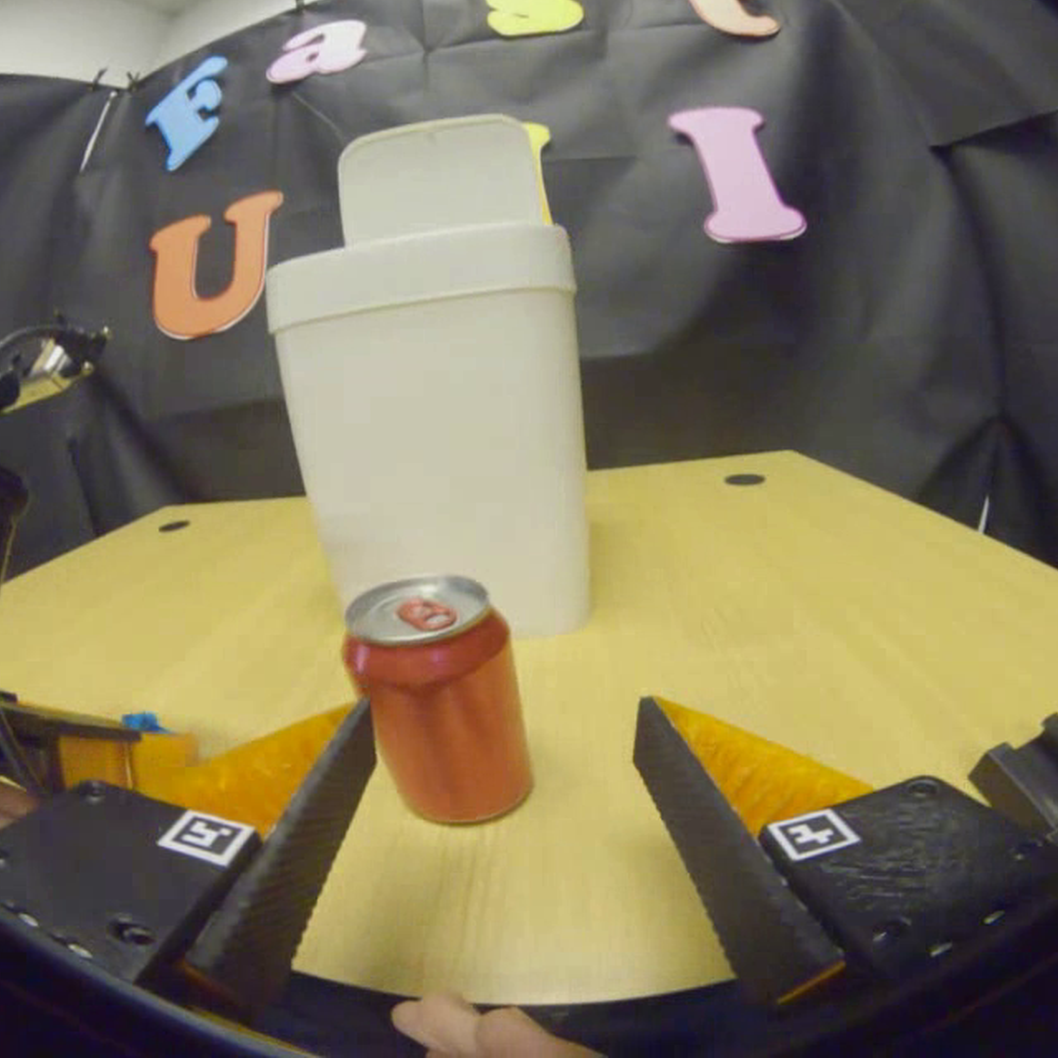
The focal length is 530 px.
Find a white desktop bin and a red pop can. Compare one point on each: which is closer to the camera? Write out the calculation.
White desktop bin: at (417, 319), depth: about 28.8 cm
Red pop can: at (425, 650), depth: about 15.6 cm
Depths: 15.6 < 28.8
Closer to the camera: red pop can
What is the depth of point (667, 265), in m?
0.690
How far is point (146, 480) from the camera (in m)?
0.893
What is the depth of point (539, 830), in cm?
17.5
